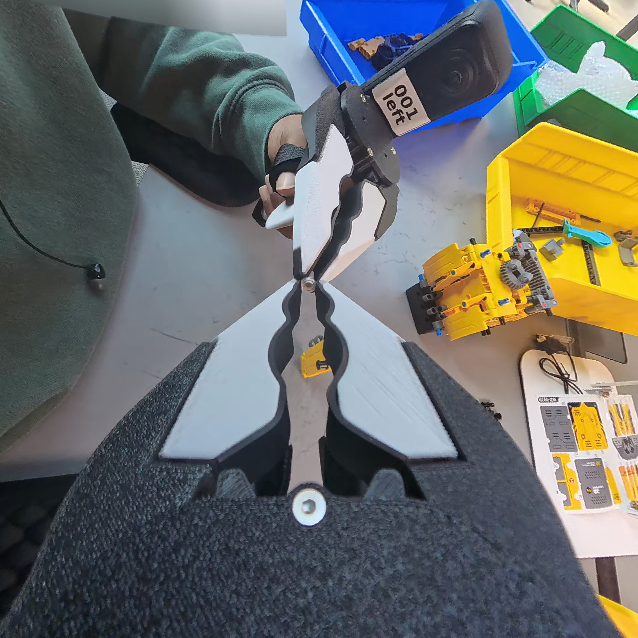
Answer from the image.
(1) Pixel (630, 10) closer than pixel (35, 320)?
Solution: No
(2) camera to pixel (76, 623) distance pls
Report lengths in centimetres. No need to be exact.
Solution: 4 centimeters
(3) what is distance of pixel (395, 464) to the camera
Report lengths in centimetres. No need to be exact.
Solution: 6 centimeters
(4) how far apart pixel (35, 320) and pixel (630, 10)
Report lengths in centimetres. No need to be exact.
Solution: 514 centimeters
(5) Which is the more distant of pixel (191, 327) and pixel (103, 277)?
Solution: Pixel (191, 327)
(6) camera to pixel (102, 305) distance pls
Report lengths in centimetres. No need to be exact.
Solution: 25 centimeters
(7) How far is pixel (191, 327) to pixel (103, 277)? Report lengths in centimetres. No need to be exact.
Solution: 8 centimeters
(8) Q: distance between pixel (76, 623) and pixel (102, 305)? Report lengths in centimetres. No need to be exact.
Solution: 26 centimeters
